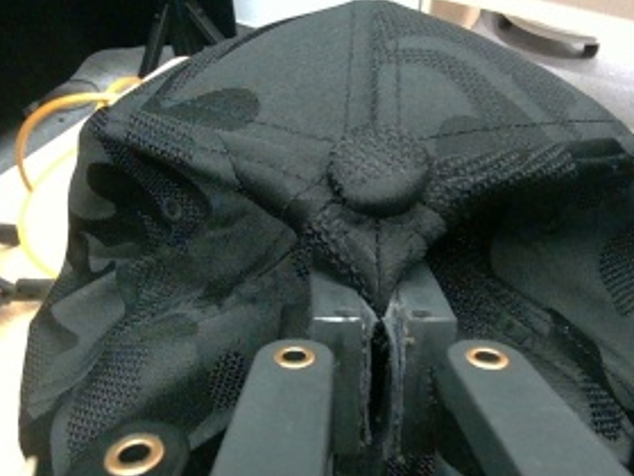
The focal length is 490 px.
Which of the surface at (x=320, y=255) or the surface at (x=526, y=245) is the shorter distance from the camera? The surface at (x=320, y=255) is in front.
Not the pixel distance, the real one: how far is the black cap at pixel (x=352, y=223) from the surface at (x=356, y=336), in inches? If it isn't there, say 'n/a'. Somewhere around 0.9 inches.
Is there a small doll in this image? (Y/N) N
